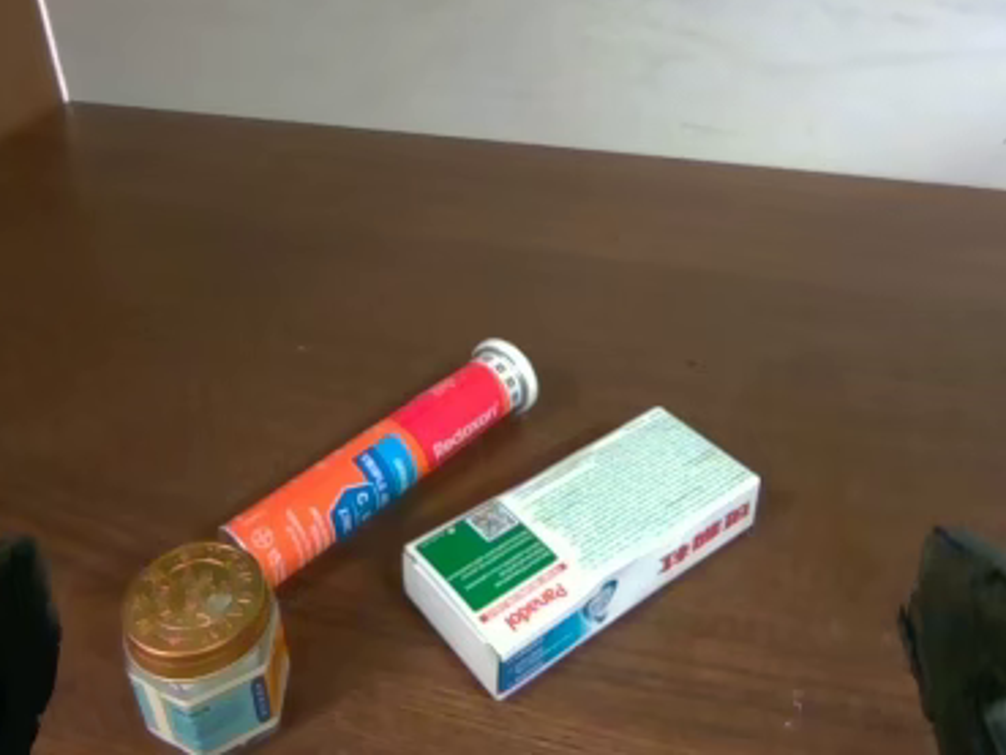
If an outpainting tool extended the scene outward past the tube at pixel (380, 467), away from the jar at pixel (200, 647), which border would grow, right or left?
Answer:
right
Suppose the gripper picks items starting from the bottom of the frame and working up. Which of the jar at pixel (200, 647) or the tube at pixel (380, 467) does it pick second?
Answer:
the tube
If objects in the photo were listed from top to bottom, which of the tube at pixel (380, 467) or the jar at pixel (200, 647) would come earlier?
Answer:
the tube
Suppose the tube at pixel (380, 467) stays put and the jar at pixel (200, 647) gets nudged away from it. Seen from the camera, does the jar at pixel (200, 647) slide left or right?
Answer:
left
